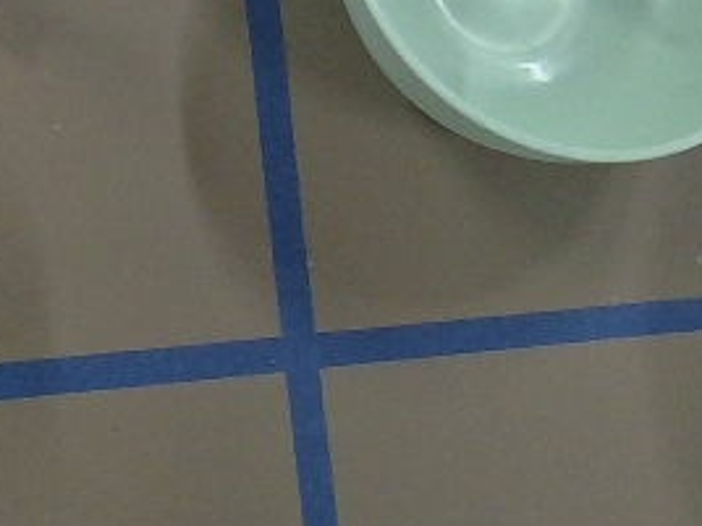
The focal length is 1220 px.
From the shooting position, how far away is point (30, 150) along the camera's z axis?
1.065ft

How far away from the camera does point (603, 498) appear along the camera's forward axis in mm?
360

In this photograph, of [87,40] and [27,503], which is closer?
[27,503]

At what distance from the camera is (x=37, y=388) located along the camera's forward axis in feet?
1.039

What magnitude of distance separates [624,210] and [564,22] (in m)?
0.058

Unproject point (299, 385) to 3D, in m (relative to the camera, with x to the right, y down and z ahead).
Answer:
(-0.014, 0.034, 0.338)

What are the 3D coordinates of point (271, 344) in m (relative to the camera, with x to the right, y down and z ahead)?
(-0.022, 0.023, 0.337)

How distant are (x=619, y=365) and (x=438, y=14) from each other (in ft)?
0.376

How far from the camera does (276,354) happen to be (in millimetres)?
337

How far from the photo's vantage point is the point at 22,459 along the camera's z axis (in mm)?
313

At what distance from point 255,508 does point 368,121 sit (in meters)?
0.114

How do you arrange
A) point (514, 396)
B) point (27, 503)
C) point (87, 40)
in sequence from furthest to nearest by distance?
point (514, 396), point (87, 40), point (27, 503)

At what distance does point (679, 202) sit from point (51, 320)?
0.189 metres

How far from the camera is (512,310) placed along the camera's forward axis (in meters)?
0.358

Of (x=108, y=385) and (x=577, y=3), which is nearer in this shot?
(x=108, y=385)

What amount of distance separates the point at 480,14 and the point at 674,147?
0.234ft

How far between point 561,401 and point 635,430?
0.024m

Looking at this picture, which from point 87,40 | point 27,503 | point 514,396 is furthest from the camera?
point 514,396

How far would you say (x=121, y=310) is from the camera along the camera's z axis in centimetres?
32.6

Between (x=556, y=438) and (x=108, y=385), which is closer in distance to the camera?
(x=108, y=385)

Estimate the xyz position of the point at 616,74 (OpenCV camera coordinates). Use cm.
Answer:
(7.3, -5.2, 35.0)

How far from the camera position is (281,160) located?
0.344 metres

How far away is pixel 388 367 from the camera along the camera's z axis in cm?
34.6
